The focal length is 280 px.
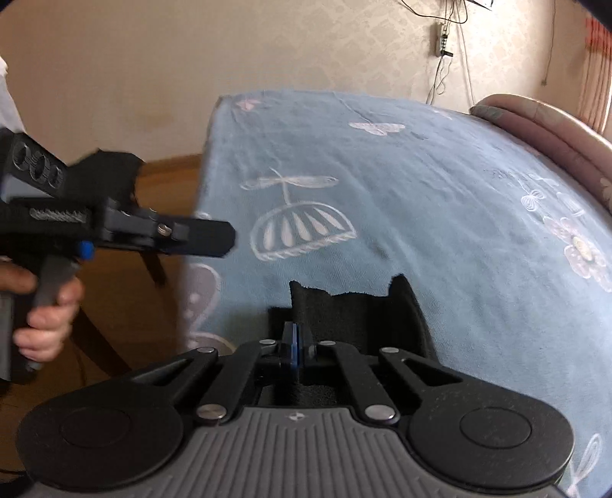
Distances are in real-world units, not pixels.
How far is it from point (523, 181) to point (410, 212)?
36.2cm

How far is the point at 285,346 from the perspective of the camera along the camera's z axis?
10.0 cm

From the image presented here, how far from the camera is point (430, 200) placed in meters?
0.332

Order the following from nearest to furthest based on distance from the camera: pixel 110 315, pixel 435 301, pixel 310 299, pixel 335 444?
pixel 335 444 < pixel 310 299 < pixel 435 301 < pixel 110 315

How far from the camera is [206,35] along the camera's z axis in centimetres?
92.6

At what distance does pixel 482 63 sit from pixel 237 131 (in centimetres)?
176.2

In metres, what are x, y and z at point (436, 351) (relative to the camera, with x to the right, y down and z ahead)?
(0.103, 0.065, 0.186)

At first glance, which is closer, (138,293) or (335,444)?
(335,444)

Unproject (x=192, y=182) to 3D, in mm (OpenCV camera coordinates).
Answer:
(-495, -380, 1253)

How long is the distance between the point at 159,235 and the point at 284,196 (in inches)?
8.47

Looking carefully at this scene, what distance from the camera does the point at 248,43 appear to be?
1.001m

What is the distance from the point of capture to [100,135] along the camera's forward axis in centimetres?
110.3

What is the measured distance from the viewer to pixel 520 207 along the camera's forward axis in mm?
347

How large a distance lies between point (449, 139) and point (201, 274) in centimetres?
59.9

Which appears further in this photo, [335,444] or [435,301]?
[435,301]

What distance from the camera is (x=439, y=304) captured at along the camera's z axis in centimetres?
21.7

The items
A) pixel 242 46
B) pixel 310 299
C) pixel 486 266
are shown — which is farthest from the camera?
pixel 242 46

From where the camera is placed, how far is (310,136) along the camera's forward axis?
18.41 inches

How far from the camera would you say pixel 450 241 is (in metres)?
0.276

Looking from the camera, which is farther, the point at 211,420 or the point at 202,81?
the point at 202,81

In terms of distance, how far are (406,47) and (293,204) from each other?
4.742ft

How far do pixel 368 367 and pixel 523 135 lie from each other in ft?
3.716

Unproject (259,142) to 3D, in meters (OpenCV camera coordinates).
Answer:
(-0.064, -0.203, 0.449)
